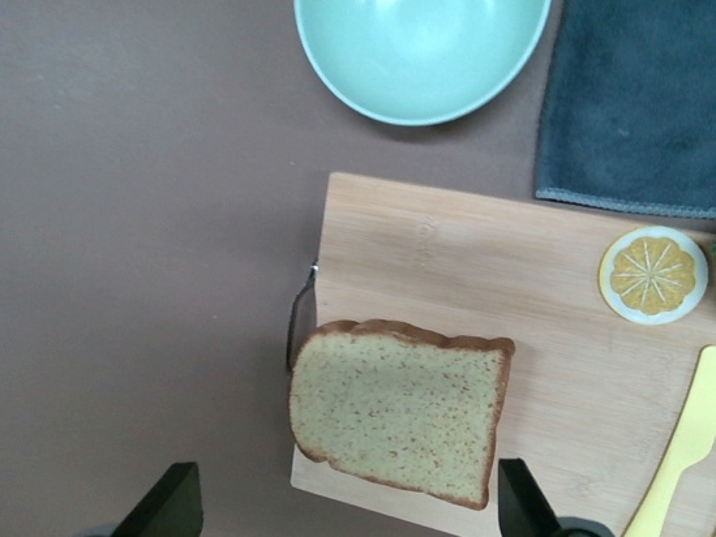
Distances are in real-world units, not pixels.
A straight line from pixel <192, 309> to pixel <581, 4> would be 327 millimeters long.
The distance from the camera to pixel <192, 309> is 389 millimeters.
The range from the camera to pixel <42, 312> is 430 millimeters.
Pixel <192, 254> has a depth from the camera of 381 millimeters.
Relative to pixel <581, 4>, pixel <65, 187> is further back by 124 millimeters.
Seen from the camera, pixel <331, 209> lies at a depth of 334 millimeters.
